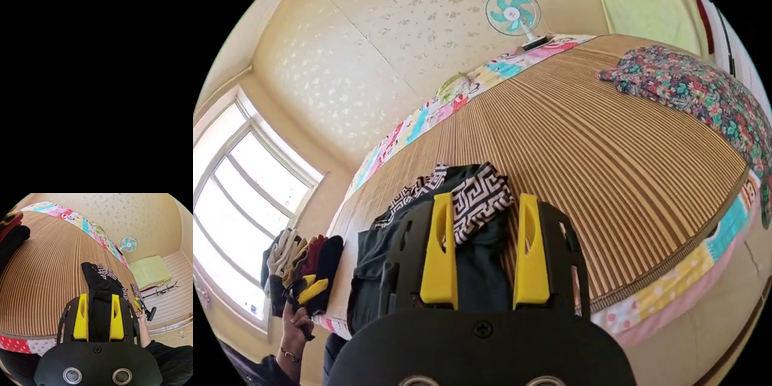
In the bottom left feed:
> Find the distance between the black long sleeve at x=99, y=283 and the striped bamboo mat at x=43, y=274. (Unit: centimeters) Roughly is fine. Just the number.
27
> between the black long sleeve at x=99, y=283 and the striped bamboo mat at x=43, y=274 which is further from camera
black long sleeve
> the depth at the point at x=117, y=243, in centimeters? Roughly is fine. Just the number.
155
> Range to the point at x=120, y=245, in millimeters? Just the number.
1587
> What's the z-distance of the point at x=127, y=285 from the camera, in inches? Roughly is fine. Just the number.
34
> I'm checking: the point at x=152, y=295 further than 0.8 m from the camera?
Yes
